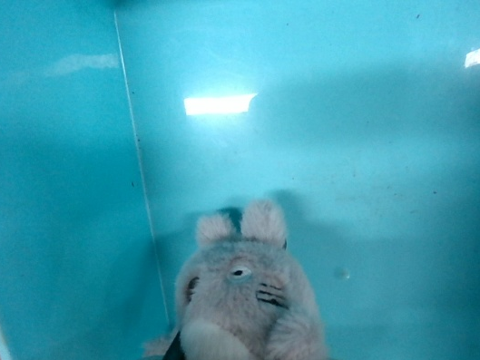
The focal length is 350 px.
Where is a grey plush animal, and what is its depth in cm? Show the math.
Position in the image: (249, 322)
Edges: (179, 325), (318, 313)
Span in the image = √((318 − 179)² + (325 − 313)²) = 140 px
Actual span ≈ 5.3 cm
Depth = focal length × actual span / span in the image = 350 × 5.3 / 140 = 13.2 cm
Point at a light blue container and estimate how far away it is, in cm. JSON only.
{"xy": [405, 158], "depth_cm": 17.5}
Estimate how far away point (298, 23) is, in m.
0.162
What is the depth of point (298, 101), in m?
0.173
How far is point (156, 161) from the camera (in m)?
0.191
